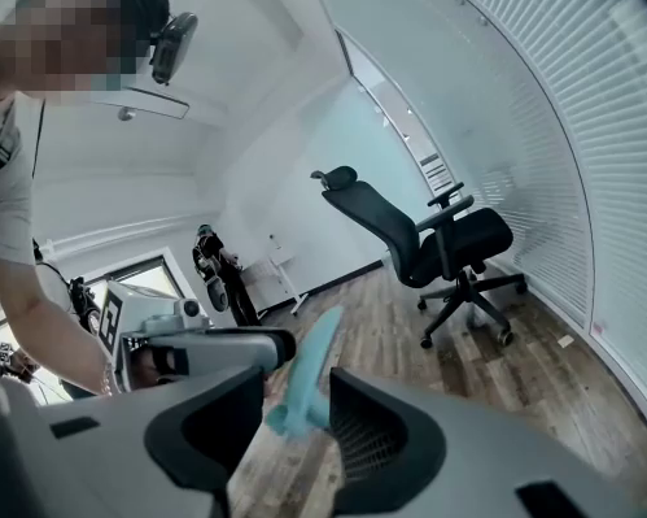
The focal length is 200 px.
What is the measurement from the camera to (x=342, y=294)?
2599 mm

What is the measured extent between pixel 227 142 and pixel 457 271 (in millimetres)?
3796

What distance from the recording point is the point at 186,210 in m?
2.787

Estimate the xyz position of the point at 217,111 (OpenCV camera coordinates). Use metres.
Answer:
(-1.729, -2.604, 2.678)

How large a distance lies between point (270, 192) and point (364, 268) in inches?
73.84

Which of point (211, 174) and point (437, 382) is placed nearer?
point (437, 382)

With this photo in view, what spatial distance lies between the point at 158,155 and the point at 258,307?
11.406 ft

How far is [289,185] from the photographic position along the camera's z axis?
2880 mm

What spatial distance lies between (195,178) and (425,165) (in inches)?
160.28

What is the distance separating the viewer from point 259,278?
8.934 feet

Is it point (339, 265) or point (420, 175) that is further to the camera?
point (339, 265)

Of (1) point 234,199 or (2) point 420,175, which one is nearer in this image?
(2) point 420,175

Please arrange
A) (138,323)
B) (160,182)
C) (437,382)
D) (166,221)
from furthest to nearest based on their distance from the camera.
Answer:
(160,182) > (166,221) > (437,382) > (138,323)

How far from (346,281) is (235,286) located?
65.62 inches

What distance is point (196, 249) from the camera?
2.319 m

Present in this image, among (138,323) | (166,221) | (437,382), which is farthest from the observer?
(166,221)

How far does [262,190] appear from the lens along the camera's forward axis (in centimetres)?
302.3

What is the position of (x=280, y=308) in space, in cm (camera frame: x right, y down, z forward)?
(-80.1, 93.1, 356.2)

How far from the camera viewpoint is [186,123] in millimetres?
2511

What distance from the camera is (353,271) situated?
2962 mm

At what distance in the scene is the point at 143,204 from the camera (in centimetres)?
234.8

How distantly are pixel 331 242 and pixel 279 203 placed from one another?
40.13 inches

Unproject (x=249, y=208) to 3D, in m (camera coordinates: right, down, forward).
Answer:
(-1.239, -0.880, 3.159)
